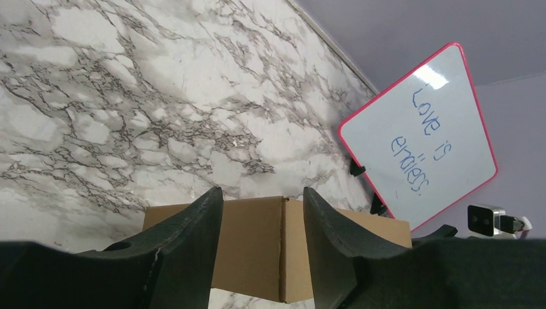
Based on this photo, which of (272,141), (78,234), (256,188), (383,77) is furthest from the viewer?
(383,77)

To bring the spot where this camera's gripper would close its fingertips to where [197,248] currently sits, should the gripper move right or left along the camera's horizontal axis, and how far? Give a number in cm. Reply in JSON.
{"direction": "left", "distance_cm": 2.0}

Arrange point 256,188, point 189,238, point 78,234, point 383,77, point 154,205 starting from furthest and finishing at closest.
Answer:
point 383,77, point 256,188, point 154,205, point 78,234, point 189,238

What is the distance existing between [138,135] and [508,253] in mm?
308

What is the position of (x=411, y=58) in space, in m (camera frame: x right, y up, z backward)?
(0.352, 0.259, -0.719)

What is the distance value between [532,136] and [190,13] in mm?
849

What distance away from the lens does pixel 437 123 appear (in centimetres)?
62.5

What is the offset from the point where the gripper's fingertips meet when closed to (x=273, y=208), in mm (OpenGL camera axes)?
(6, -14, -29)

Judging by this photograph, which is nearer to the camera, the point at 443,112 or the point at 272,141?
the point at 272,141

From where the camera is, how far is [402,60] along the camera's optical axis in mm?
734

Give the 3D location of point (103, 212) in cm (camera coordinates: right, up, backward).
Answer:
(-15.9, -5.1, -25.6)

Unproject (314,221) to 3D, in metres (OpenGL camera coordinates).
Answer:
(0.015, -0.025, -0.109)

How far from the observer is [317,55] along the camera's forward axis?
59.3cm

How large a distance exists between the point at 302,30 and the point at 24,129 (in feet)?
1.584

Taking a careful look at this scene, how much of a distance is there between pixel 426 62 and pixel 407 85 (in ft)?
0.181

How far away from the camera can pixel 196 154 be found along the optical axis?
0.339 meters

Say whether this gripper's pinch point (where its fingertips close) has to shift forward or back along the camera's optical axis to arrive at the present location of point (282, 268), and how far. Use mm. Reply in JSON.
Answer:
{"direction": "forward", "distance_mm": 20}

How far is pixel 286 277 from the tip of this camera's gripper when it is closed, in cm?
5.8

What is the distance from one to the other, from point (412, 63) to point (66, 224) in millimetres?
801

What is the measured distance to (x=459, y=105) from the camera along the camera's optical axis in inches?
24.19

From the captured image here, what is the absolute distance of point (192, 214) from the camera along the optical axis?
10.3 centimetres

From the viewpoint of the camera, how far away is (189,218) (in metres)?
0.099

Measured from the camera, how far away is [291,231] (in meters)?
0.175

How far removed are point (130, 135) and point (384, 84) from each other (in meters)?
0.763

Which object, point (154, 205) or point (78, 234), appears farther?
point (154, 205)

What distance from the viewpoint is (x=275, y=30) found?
49.1 centimetres
